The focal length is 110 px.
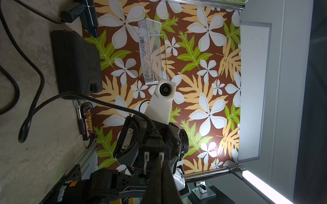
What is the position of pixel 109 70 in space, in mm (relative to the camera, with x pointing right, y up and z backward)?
(-285, 155, -624)

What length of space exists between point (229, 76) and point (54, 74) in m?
0.884

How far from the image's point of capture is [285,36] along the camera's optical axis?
1437 mm

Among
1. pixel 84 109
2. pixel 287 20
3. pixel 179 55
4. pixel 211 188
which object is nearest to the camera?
pixel 84 109

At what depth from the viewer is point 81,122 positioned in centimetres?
45.5

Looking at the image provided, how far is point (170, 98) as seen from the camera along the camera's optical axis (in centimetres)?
20.5

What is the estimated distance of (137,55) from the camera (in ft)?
2.118

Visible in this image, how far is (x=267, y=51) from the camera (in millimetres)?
852

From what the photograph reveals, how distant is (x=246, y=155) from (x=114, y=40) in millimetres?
1193

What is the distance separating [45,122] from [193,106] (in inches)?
25.90

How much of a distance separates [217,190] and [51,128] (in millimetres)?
916

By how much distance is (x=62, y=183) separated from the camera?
1.103ft

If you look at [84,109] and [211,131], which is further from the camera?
[211,131]

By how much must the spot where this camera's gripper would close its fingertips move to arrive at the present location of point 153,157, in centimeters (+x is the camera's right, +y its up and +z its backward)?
(-1.0, -1.4, -4.3)

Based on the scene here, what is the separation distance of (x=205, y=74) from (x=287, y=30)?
1.607m

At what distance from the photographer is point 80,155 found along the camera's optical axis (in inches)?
18.19

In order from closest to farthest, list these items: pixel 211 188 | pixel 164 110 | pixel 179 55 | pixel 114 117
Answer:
pixel 164 110 → pixel 114 117 → pixel 179 55 → pixel 211 188

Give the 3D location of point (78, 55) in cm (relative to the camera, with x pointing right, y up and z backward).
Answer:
(-25.4, 12.7, -34.3)

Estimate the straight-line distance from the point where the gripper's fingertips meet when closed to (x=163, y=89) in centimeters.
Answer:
13.1

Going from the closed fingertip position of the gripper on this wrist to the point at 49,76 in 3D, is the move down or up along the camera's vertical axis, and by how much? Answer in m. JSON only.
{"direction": "up", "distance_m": 0.110}

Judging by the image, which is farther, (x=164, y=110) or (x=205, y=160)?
(x=205, y=160)

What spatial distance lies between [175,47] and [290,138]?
1.909 meters

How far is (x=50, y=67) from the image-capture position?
31.5 centimetres

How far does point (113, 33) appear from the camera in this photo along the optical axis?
2.020 feet

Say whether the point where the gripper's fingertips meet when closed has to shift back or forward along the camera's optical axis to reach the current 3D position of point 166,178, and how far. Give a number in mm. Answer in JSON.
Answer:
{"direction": "back", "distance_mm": 25}

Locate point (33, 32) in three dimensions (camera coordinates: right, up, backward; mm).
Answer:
(-301, 148, -265)

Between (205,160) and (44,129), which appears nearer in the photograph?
(44,129)
